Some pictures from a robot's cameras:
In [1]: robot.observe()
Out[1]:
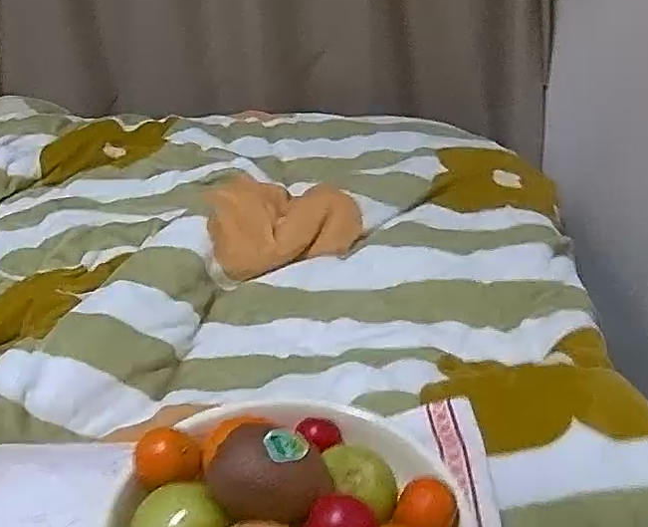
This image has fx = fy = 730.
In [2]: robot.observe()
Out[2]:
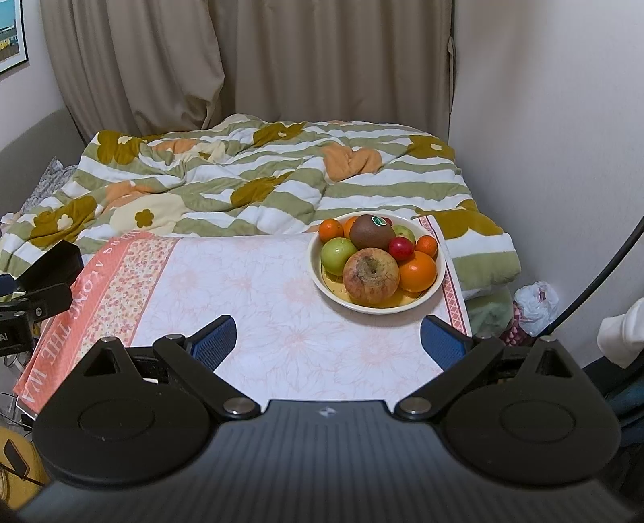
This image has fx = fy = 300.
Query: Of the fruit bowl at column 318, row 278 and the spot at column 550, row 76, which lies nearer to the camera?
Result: The fruit bowl at column 318, row 278
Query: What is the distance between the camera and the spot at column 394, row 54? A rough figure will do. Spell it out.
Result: Four feet
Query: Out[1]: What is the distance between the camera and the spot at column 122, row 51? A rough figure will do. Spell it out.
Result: Five feet
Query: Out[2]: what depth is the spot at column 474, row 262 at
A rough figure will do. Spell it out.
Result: Two feet
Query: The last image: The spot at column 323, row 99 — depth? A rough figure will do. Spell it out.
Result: Five feet
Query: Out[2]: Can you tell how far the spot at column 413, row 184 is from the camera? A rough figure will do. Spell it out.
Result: Three feet
